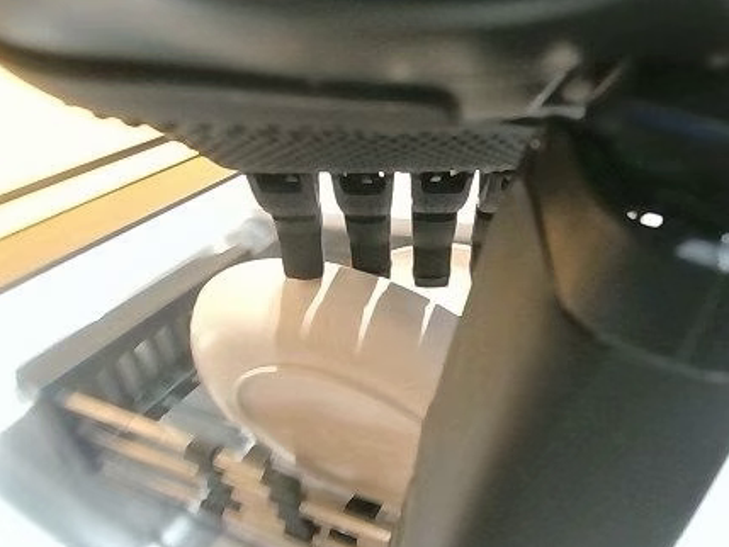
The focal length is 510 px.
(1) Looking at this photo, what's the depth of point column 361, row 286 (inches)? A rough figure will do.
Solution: ~6 inches.
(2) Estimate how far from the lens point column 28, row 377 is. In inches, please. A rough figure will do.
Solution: ~15 inches.
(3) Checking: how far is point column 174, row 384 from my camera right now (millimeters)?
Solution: ~470 millimeters.
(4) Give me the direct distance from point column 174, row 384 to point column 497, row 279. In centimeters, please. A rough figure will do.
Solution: ~46 centimeters.
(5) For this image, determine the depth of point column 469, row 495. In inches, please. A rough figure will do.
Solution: ~3 inches.
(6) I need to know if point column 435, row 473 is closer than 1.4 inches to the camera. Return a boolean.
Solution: False
